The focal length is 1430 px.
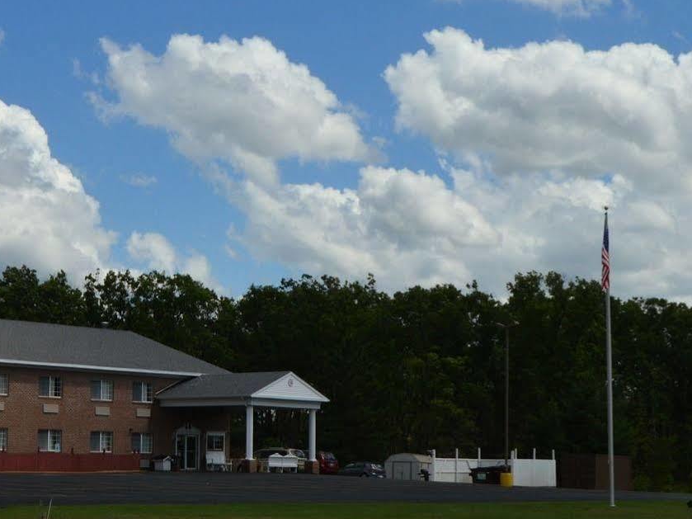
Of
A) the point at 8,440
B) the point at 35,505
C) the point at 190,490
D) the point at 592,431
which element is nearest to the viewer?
the point at 35,505

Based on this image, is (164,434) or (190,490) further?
(164,434)

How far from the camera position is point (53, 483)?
47712 millimetres

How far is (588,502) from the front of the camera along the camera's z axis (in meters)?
46.0

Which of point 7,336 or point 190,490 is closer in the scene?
point 190,490

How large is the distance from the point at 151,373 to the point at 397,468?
572 inches

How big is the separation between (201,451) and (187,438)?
45.4 inches

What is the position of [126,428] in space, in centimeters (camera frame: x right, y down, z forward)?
(-1116, 865, 7240)

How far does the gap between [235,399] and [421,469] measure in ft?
32.1

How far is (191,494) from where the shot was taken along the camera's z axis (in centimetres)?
4136

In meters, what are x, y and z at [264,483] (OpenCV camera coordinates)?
(-3.03, 8.26, 52.93)

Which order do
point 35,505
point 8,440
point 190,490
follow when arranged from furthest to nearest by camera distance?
1. point 8,440
2. point 190,490
3. point 35,505

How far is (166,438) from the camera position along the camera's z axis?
245 feet

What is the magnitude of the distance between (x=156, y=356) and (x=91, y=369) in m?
6.57

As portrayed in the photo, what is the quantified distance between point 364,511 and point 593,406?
4843 centimetres

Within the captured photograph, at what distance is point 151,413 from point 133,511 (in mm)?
43591

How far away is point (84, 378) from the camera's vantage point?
231 feet

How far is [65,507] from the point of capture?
3115cm

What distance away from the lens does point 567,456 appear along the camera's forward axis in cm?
6641

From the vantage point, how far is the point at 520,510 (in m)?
38.5

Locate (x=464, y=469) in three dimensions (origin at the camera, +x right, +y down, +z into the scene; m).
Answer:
(5.37, 9.64, 67.49)

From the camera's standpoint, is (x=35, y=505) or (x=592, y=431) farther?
(x=592, y=431)

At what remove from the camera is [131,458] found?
72.3 meters
